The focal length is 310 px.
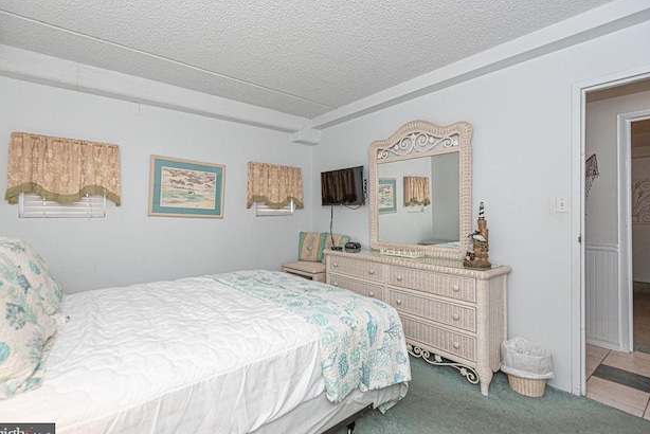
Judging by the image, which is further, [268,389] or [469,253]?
[469,253]

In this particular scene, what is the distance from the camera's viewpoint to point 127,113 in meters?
3.08

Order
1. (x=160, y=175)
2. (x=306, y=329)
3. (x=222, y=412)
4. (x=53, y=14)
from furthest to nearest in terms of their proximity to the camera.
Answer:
(x=160, y=175), (x=53, y=14), (x=306, y=329), (x=222, y=412)

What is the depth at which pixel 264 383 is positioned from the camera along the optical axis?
135 centimetres

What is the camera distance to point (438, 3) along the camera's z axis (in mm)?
1975

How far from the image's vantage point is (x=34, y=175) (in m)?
2.59

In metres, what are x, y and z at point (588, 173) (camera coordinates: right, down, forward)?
(2.60, -0.43, 3.14)

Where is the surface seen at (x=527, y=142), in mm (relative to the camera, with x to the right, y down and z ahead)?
(1576, -578, 2468)

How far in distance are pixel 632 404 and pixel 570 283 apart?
0.83 m

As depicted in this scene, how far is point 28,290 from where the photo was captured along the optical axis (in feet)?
4.48

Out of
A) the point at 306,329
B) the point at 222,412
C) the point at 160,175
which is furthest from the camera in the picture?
the point at 160,175

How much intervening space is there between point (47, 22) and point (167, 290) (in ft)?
6.62

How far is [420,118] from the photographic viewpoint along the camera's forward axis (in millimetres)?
3187

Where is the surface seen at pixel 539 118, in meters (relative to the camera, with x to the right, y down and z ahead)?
(1.62, -0.75, 2.41)

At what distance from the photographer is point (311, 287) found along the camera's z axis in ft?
7.53

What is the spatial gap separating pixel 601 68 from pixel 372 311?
2257 mm

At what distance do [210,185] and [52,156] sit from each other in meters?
1.38

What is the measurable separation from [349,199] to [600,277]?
261 centimetres

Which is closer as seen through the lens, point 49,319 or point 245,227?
point 49,319

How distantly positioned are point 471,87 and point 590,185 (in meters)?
1.62

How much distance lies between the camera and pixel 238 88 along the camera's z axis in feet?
10.7

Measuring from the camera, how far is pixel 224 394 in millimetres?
1243
